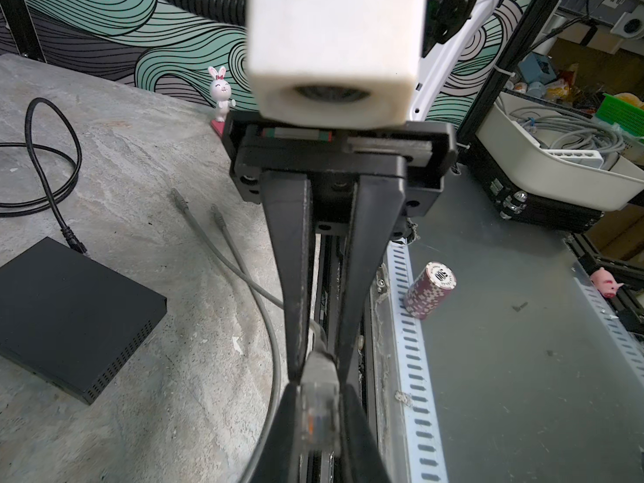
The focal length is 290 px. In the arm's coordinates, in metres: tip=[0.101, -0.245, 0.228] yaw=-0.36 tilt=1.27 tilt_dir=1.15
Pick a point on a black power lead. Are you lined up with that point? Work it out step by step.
Black power lead: pixel (52, 198)
Going straight down, the gripper lands at: (312, 398)
Gap right in the image ≈ -0.294 m
Gap up in the image ≈ 0.259 m
Image right, in the arm's axes = (cos(yaw), sin(yaw)) = (cos(-0.36), sin(-0.36)) = (0.936, -0.352)
Image up, in the arm's axes = (-sin(yaw), cos(yaw)) = (0.352, 0.936)
Move = gap right × image right + gap up × image up = -0.294 × (0.936, -0.352) + 0.259 × (0.352, 0.936) = (-0.184, 0.346) m
New position = tip + move = (0.101, -0.245) + (-0.184, 0.346) = (-0.083, 0.101) m
Length of the move = √((-0.184)² + 0.346²) = 0.392 m
Lined up (within 0.02 m)? 0.392 ≥ 0.02, so no
